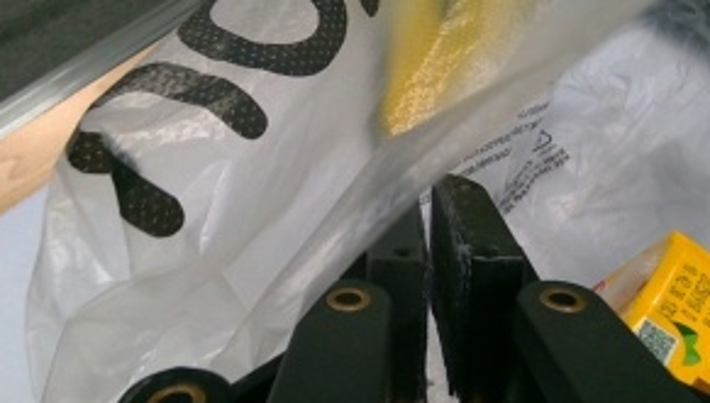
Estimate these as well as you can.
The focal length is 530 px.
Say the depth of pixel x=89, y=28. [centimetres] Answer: About 123.5 centimetres
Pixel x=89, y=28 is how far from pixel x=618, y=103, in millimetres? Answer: About 1248 millimetres
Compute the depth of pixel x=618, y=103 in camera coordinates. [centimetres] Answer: About 31.4 centimetres
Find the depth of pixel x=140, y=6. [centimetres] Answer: About 128.1 centimetres
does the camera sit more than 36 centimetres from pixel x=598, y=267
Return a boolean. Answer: False
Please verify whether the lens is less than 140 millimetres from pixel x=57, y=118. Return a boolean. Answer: False
